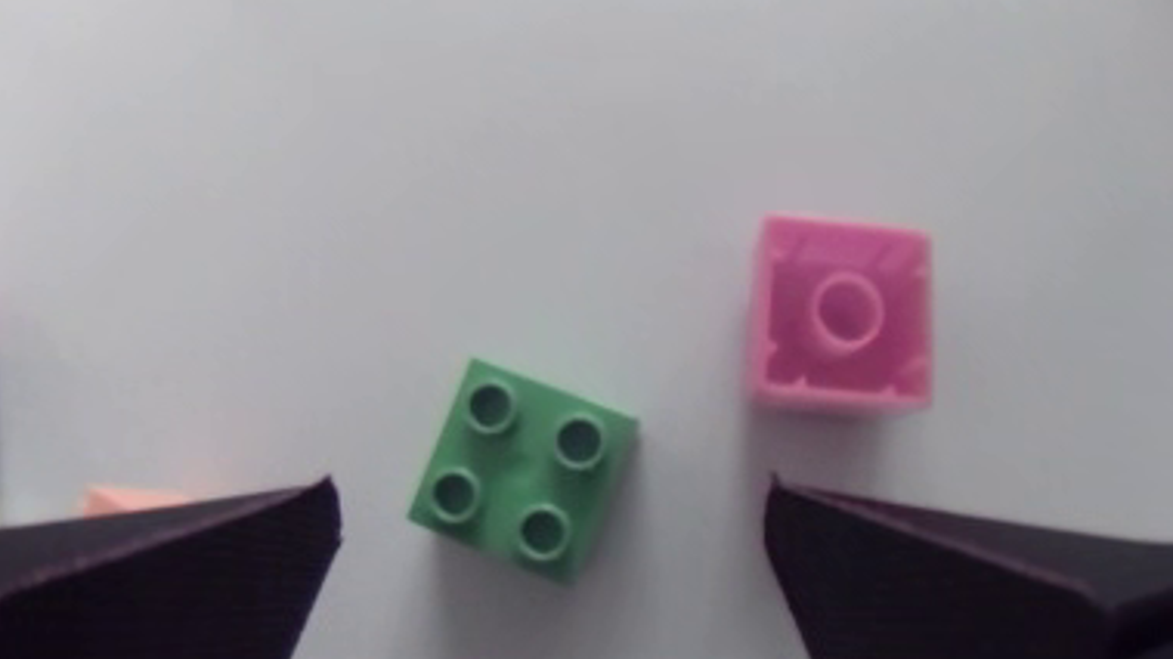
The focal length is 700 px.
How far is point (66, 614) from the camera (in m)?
0.044
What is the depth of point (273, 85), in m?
0.168
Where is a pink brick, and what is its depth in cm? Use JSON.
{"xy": [843, 314], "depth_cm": 11.6}
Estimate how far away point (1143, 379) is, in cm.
11.9
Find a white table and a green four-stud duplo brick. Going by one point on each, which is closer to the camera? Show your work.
White table: pixel (521, 63), depth ≈ 15.9 cm
Green four-stud duplo brick: pixel (524, 468), depth ≈ 11.6 cm
Comparison: 11.6 < 15.9
Closer to the camera: green four-stud duplo brick
